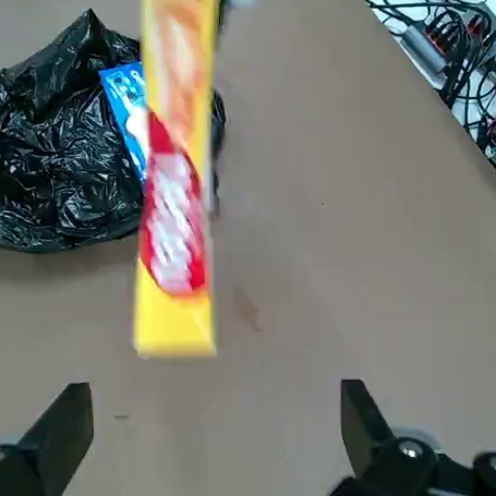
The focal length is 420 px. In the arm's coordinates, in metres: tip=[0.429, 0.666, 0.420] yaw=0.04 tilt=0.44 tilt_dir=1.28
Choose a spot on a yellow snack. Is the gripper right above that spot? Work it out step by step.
Yellow snack: pixel (172, 326)
Spot straight below the gripper: (192, 370)
Offset right in the image ≈ -0.019 m
Offset up in the image ≈ 0.024 m
Image right, in the arm's axes = (cos(yaw), sin(yaw)) = (cos(0.04), sin(0.04)) = (0.999, 0.040)
Image up, in the arm's axes = (-sin(yaw), cos(yaw)) = (-0.040, 0.999)
Move = offset right × image right + offset up × image up = -0.019 × (0.999, 0.040) + 0.024 × (-0.040, 0.999) = (-0.020, 0.023) m
Goal = tip + move = (0.429, 0.666) + (-0.020, 0.023) = (0.409, 0.689) m
Length of the move = √((-0.020)² + 0.023²) = 0.030 m
Lined up (within 0.02 m)? 0.030 ≥ 0.02, so no
